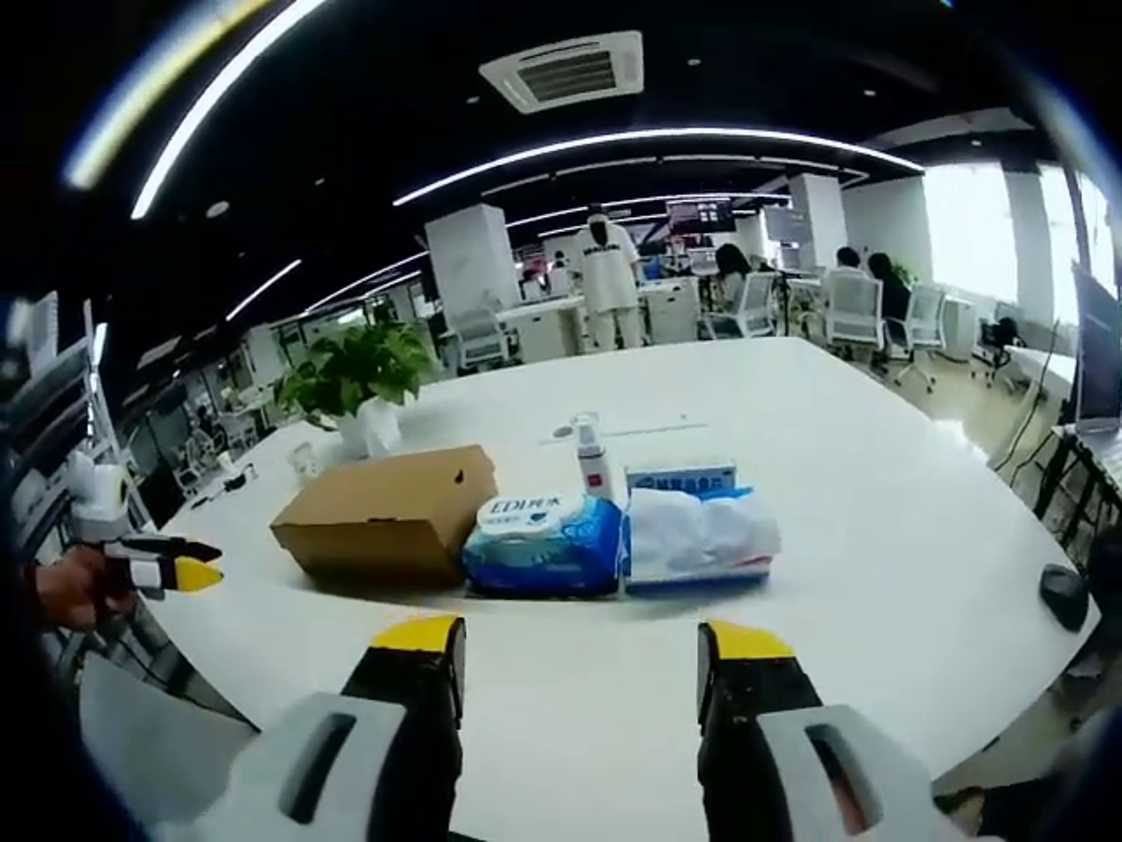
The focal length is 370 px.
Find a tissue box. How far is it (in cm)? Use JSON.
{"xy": [547, 544], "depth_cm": 31.5}
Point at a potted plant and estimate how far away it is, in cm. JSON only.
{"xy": [356, 376], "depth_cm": 66.0}
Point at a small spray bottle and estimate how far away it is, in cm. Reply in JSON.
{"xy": [589, 451], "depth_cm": 38.6}
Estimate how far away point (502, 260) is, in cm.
495.9
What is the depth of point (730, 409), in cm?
61.7
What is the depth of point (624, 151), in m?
3.849
